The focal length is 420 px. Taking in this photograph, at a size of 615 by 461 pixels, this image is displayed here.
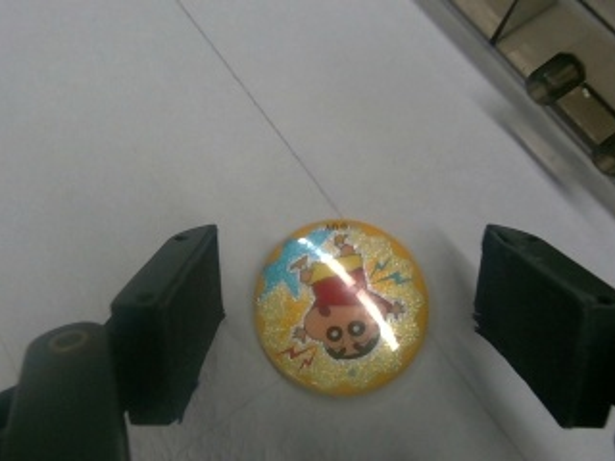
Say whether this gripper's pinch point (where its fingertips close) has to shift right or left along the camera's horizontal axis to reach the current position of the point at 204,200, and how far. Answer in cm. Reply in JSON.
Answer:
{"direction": "left", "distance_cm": 3.9}

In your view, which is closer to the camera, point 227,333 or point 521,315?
point 521,315

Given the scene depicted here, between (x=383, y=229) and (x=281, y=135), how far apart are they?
0.041 meters

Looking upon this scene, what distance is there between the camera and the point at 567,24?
3.95 inches

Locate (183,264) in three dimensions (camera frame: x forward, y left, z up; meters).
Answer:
(0.075, 0.022, -0.006)

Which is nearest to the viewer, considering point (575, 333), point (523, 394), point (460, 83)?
point (575, 333)

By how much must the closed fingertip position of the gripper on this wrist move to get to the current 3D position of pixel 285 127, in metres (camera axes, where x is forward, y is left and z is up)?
(0.011, 0.017, 0.037)

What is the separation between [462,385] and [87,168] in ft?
0.391

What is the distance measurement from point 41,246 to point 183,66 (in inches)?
2.65

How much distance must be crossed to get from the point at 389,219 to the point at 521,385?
54 mm

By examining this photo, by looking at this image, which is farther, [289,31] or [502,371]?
[289,31]

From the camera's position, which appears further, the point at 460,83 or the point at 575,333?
the point at 460,83

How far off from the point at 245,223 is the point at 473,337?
6.8 cm

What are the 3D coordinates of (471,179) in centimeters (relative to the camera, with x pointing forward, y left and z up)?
(11.8, -4.7, 1.5)

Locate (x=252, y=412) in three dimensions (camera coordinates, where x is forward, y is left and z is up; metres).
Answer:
(0.104, 0.014, -0.045)

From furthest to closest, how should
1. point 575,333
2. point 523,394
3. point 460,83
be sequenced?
point 460,83 > point 523,394 > point 575,333

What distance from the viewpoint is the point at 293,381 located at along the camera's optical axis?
102 millimetres

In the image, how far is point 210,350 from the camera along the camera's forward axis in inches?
4.24

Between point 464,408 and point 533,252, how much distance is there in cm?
4.8

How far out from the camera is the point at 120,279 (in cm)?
11.3

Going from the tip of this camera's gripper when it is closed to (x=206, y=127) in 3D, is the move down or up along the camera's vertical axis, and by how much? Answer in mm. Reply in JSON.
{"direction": "up", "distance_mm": 37}

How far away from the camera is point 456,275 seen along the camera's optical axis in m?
0.112

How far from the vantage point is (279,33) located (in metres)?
0.132

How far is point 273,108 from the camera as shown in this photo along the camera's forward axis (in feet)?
0.411

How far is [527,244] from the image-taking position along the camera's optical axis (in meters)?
0.080

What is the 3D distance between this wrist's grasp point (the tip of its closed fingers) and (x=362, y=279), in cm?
1.0

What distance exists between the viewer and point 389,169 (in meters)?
0.120
